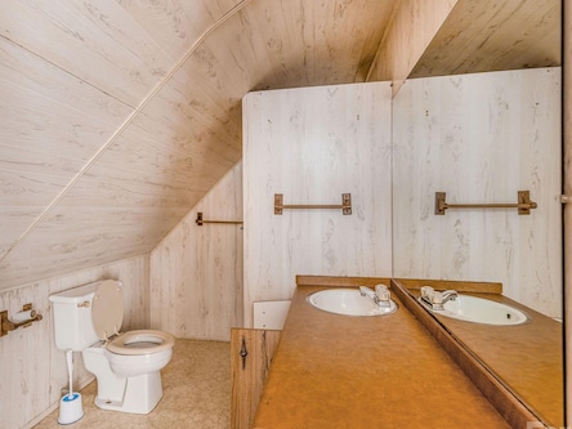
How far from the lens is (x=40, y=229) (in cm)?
142

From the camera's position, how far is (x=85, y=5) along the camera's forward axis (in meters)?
0.86

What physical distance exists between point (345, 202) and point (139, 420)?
1.86m

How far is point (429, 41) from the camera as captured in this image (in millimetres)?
1431

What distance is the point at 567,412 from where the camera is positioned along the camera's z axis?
2.15 ft

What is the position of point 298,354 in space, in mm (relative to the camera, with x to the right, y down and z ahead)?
(33, 480, 1103)

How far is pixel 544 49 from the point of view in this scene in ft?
2.44

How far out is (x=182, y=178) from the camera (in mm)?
2337

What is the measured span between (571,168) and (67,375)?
2777 mm

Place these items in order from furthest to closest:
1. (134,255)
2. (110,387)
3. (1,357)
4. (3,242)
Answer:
1. (134,255)
2. (110,387)
3. (1,357)
4. (3,242)

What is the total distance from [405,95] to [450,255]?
3.00 ft

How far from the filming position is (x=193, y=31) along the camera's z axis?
127 centimetres

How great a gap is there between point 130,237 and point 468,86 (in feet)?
7.71

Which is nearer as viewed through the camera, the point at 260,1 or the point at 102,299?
the point at 260,1

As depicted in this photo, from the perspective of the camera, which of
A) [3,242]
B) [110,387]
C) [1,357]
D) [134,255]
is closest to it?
[3,242]

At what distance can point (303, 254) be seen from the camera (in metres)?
2.09

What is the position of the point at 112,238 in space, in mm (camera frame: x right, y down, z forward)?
(-1280, 182, 2227)

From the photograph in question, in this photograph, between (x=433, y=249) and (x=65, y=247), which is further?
(x=65, y=247)

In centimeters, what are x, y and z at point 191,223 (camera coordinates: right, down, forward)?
(-97, 10, 317)

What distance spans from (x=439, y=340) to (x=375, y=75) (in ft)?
6.26

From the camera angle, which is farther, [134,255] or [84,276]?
[134,255]

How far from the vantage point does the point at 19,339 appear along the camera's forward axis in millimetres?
1716

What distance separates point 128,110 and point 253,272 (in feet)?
4.02
